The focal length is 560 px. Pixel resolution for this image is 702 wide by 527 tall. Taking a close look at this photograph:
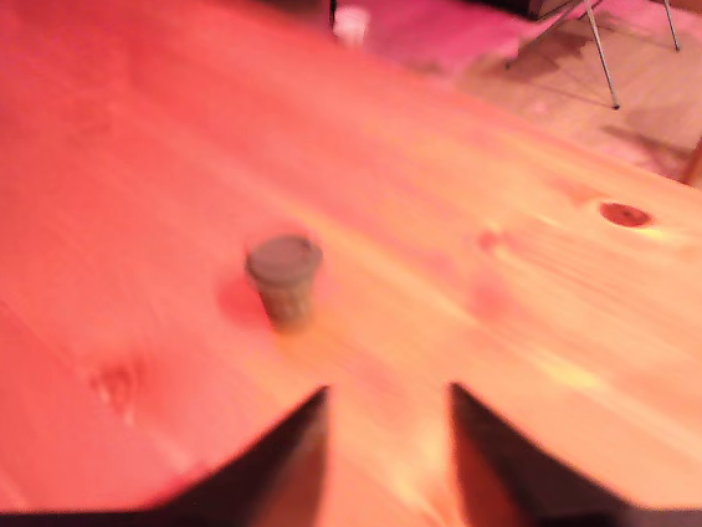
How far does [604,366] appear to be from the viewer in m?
0.25

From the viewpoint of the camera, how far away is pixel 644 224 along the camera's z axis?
32.0 centimetres

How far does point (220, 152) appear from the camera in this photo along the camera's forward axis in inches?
14.50

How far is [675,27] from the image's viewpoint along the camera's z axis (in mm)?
2322

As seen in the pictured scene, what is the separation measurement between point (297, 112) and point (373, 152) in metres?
0.07

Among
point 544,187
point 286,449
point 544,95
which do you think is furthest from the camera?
point 544,95

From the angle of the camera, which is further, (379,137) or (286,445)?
(379,137)

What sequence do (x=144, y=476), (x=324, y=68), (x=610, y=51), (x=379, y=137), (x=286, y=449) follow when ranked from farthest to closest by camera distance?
(x=610, y=51), (x=324, y=68), (x=379, y=137), (x=144, y=476), (x=286, y=449)

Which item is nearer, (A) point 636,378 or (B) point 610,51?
(A) point 636,378

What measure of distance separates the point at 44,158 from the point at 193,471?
0.797 ft

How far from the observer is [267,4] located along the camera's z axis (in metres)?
2.52

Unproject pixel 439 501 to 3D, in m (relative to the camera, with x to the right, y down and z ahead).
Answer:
(0.033, 0.090, 0.209)

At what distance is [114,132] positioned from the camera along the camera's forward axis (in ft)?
1.25

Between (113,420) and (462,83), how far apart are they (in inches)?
76.65

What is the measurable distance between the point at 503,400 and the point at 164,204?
21.8 centimetres

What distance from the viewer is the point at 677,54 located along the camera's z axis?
7.037 ft

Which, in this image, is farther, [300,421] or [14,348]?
[14,348]

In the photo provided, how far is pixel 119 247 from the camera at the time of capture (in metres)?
0.30

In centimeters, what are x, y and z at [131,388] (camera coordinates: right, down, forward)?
(-9.4, 5.4, 24.3)

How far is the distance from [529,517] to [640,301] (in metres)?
0.24

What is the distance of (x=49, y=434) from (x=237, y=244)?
127mm

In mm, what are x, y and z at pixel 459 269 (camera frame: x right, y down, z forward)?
(57, 3, 295)

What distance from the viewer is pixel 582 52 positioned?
2.15m
